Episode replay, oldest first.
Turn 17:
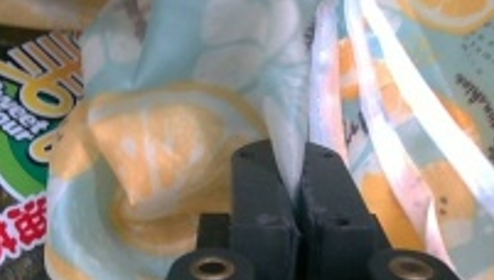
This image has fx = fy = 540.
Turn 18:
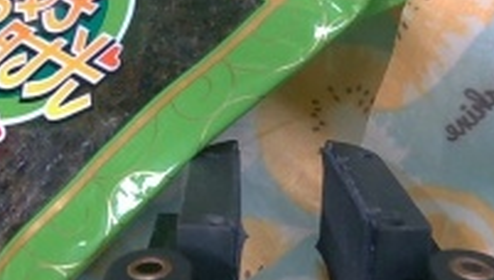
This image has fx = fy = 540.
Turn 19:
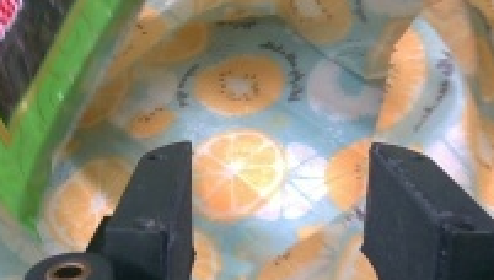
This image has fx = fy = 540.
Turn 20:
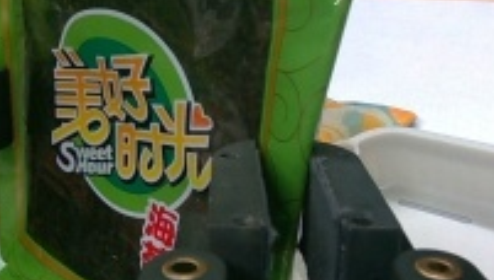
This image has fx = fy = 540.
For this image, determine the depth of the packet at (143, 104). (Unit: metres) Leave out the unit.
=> 0.111
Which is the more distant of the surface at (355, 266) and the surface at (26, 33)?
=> surface at (26, 33)
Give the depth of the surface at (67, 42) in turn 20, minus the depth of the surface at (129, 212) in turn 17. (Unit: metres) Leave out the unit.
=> 0.022
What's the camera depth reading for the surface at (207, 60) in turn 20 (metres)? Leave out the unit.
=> 0.099
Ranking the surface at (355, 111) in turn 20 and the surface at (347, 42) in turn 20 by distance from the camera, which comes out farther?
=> surface at (347, 42) in turn 20
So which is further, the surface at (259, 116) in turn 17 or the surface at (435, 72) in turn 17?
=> surface at (435, 72) in turn 17
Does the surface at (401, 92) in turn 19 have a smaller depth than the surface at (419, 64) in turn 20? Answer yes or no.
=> Yes
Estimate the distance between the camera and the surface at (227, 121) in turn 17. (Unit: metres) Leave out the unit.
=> 0.095
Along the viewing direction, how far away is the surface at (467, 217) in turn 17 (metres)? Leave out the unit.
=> 0.110
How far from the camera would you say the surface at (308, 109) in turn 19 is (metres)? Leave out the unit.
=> 0.263
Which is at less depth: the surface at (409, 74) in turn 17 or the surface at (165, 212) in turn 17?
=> surface at (165, 212) in turn 17
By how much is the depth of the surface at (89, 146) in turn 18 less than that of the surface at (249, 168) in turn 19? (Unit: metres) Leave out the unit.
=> 0.139
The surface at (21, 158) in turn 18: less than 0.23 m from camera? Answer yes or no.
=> Yes
